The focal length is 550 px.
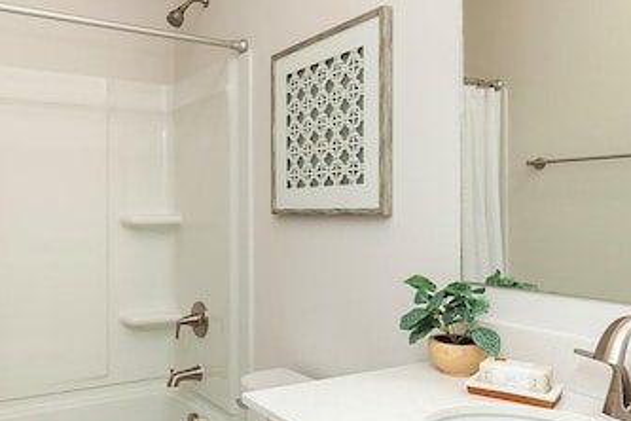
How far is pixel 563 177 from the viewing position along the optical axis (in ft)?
3.79

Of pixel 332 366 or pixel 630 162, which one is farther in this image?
pixel 332 366

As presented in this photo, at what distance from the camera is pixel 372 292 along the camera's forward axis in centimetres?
149

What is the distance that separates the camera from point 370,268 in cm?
150

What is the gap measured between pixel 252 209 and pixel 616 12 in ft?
4.01

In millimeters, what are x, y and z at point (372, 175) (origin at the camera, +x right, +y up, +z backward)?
(137, 88, -1461)

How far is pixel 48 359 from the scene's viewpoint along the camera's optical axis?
7.16 ft

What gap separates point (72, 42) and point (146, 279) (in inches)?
43.2

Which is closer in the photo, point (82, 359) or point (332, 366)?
point (332, 366)

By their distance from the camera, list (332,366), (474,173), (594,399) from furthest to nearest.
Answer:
(332,366)
(474,173)
(594,399)

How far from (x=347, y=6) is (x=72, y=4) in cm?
140

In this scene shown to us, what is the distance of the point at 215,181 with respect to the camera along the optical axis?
2.17 m

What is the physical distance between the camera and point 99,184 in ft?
7.72

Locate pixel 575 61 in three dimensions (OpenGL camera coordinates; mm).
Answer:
(483, 280, -1142)

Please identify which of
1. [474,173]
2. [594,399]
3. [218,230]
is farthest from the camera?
[218,230]

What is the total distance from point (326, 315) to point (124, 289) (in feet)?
3.92

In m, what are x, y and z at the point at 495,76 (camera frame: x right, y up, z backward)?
(0.37, 0.28, -1.26)

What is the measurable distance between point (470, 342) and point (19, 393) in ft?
6.10

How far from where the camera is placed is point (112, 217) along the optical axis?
238 centimetres

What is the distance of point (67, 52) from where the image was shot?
7.48 feet

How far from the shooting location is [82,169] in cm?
231

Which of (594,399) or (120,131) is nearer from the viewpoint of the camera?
(594,399)

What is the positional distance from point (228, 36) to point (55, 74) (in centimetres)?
77
